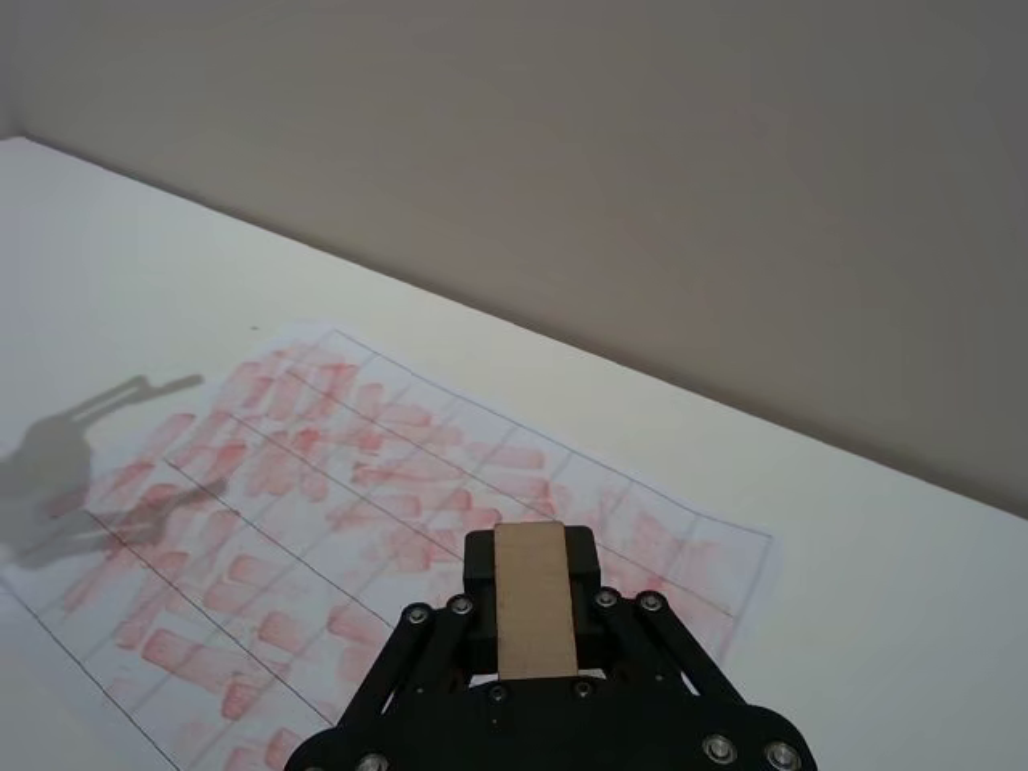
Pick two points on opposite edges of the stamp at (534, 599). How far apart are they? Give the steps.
True size ≈ 1.7 cm
Edge pixels: (496, 601), (570, 598)
Size in the image = √((570 - 496)² + (601 - 598)²) = 74 px
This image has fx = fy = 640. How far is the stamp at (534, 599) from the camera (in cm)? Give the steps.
Distance from the camera = focal length · true size / size in the image = 640 · 1.7 / 74 = 14.7 cm
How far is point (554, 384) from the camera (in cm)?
33.8
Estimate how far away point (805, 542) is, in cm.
26.6
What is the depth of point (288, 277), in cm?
41.6
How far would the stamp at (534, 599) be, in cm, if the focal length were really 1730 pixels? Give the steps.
Distance from the camera = focal length · true size / size in the image = 1730 · 1.7 / 74 = 39.7 cm
